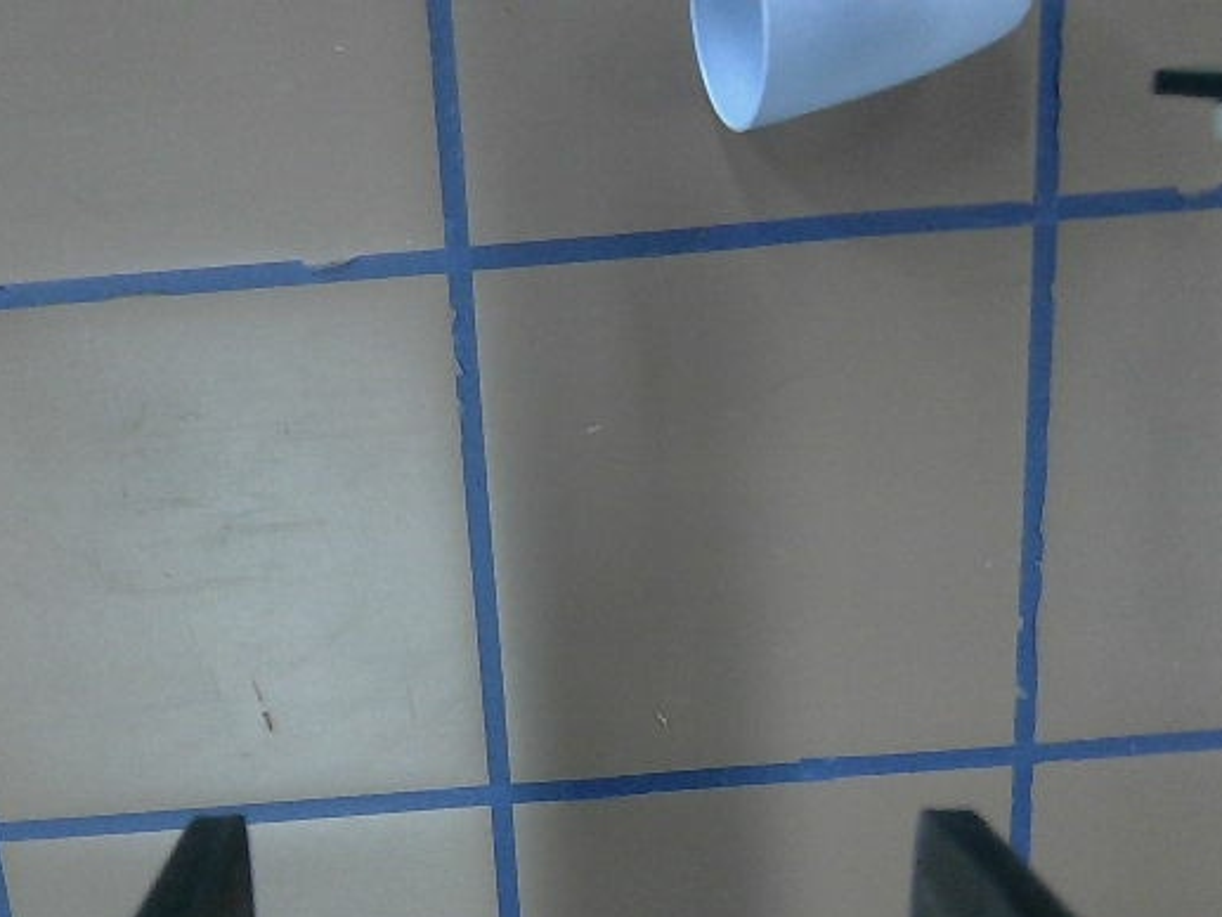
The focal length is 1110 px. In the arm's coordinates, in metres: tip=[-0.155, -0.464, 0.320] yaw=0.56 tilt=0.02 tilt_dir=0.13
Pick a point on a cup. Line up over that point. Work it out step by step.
Cup: at (778, 60)
Where the gripper would land: (529, 493)
Error right in the picture ≈ 0.081 m
Error up in the picture ≈ 0.153 m
Picture right, in the arm's axes = (cos(yaw), sin(yaw)) = (cos(0.56), sin(0.56)) = (0.847, 0.531)
Picture up, in the arm's axes = (-sin(yaw), cos(yaw)) = (-0.531, 0.847)
Move = error right × picture right + error up × picture up = 0.081 × (0.847, 0.531) + 0.153 × (-0.531, 0.847) = (-0.013, 0.173) m
Goal = tip + move = (-0.155, -0.464) + (-0.013, 0.173) = (-0.168, -0.291) m
Distance to move = √((-0.013)² + 0.173²) = 0.173 m
Lined up before moving (within 0.02 m)? 0.173 ≥ 0.02, so no
